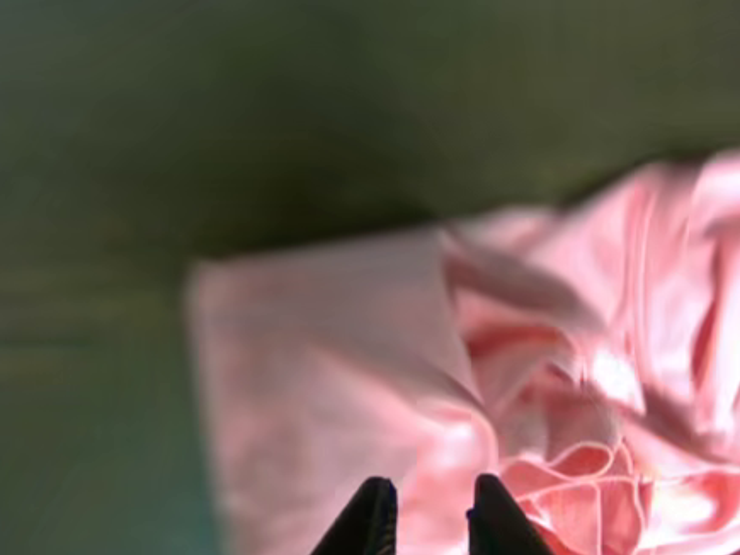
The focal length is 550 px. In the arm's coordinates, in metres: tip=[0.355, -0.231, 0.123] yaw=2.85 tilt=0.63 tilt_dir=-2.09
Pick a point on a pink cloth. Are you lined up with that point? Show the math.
Pink cloth: at (672, 351)
Where the gripper would land if lowered vertically: (374, 448)
Offset right in the picture ≈ 0.122 m
Offset up in the picture ≈ 0.036 m
Picture right, in the arm's axes = (cos(yaw), sin(yaw)) = (cos(2.85), sin(2.85)) = (-0.958, 0.287)
Picture up, in the arm's axes = (-sin(yaw), cos(yaw)) = (-0.287, -0.958)
Move = offset right × picture right + offset up × picture up = 0.122 × (-0.958, 0.287) + 0.036 × (-0.287, -0.958) = (-0.127, 0.001) m
Target = tip + move = (0.355, -0.231) + (-0.127, 0.001) = (0.228, -0.230) m
Length of the move = √((-0.127)² + 0.001²) = 0.127 m
Lined up (within 0.02 m)? 0.127 ≥ 0.02, so no
